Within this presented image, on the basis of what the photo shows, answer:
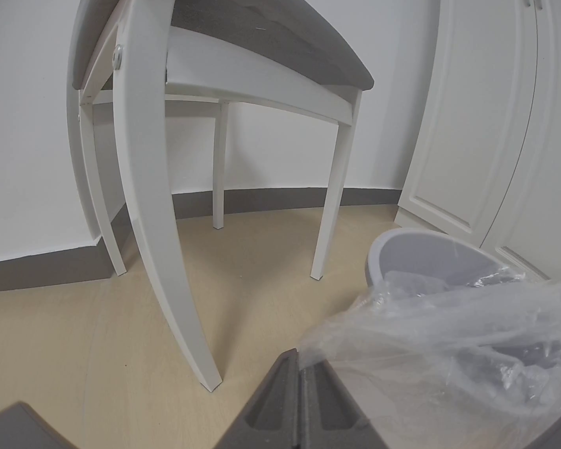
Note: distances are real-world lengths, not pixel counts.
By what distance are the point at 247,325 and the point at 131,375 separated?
0.22 metres

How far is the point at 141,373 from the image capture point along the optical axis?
23.5 cm

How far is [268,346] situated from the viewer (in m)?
0.31

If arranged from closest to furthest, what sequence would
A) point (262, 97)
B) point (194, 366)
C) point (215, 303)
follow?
point (262, 97), point (194, 366), point (215, 303)

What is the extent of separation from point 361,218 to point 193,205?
0.69 m

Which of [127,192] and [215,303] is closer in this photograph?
[127,192]

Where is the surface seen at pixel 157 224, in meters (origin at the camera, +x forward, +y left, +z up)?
(0.124, 0.081, 0.001)

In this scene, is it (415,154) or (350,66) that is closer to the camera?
(350,66)

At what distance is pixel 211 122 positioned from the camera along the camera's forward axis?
0.62 meters

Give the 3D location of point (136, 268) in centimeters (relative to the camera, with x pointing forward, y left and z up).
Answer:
(45.3, 36.7, -10.3)

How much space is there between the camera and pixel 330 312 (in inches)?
15.35

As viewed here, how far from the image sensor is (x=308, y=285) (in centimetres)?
46.2

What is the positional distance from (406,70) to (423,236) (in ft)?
3.40

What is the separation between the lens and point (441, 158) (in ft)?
2.00

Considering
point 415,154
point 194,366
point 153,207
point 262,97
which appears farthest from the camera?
point 415,154

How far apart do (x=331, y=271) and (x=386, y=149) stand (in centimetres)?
77.6

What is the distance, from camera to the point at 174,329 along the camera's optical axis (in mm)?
166

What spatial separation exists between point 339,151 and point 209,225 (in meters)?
0.49

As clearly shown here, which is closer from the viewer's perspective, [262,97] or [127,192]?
[127,192]

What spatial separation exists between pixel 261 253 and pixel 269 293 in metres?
0.15

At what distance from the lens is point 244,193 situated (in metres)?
0.77

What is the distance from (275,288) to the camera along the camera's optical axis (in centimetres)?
44.4

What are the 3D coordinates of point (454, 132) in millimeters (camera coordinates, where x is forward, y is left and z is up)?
(547, -606, 347)
